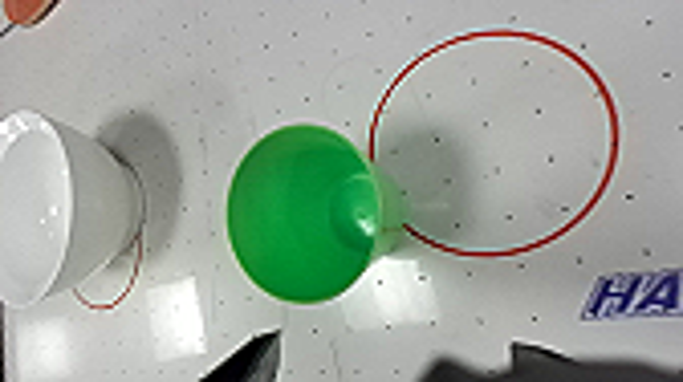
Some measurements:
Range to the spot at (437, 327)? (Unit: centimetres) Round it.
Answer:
~21 cm
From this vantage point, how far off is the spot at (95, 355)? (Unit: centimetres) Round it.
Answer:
~34 cm
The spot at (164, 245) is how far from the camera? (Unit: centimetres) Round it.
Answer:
~31 cm
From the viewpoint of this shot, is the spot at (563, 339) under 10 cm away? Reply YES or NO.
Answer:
NO
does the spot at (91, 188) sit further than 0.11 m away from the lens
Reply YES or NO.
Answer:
YES
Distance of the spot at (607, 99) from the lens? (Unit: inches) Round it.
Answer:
~7 in
